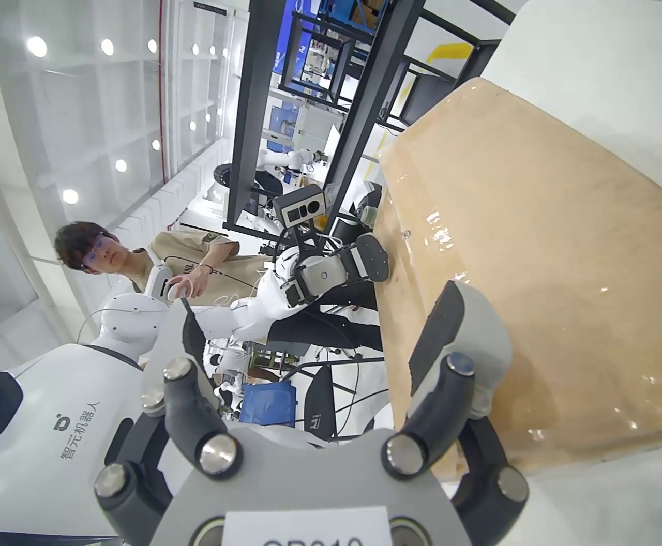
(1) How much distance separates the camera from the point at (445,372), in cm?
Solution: Roughly 7.0 cm.
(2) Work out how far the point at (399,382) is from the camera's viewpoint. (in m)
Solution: Roughly 0.245 m.
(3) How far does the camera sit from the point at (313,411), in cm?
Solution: Roughly 127.8 cm.
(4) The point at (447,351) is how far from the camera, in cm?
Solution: Roughly 7.6 cm.
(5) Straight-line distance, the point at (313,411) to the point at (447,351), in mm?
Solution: Roughly 1378 mm.
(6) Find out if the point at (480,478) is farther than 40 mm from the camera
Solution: Yep.
